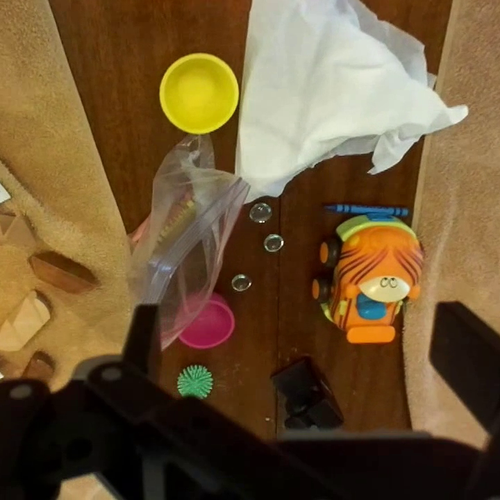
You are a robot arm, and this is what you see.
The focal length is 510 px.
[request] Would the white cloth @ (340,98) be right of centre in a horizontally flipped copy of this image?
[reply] no
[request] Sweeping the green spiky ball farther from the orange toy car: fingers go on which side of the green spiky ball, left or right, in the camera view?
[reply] right
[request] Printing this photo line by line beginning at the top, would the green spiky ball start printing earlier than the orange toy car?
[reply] no
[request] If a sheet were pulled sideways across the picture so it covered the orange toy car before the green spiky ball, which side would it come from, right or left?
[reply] right
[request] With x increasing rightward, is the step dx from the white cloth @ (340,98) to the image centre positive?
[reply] no
